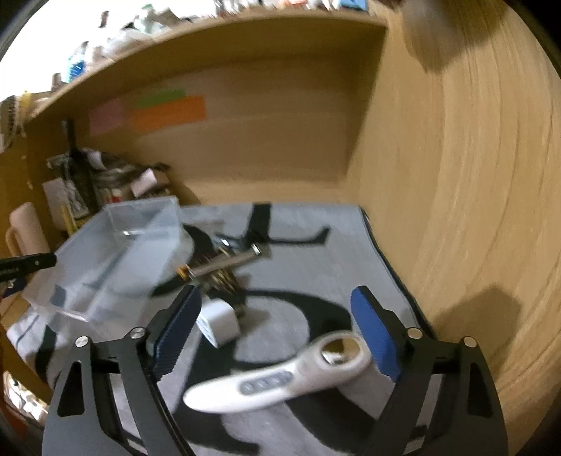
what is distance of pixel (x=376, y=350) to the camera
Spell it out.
three inches

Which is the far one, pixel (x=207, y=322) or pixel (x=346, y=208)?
pixel (x=346, y=208)

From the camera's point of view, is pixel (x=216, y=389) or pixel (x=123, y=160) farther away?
pixel (x=123, y=160)

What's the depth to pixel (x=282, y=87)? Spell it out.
fifteen inches

